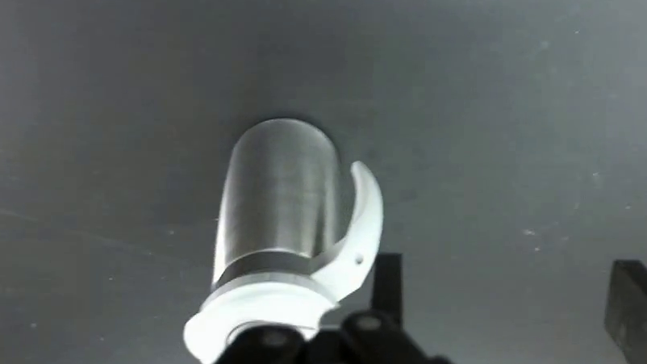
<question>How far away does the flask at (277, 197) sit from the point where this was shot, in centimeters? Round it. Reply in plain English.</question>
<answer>The flask at (277, 197) has a depth from the camera of 43 centimeters.</answer>
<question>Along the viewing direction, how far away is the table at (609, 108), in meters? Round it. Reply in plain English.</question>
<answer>The table at (609, 108) sits 0.54 meters from the camera.</answer>
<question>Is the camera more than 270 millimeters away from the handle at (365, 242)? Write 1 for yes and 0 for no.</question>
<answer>1</answer>
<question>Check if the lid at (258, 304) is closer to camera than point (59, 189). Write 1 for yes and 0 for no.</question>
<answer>1</answer>
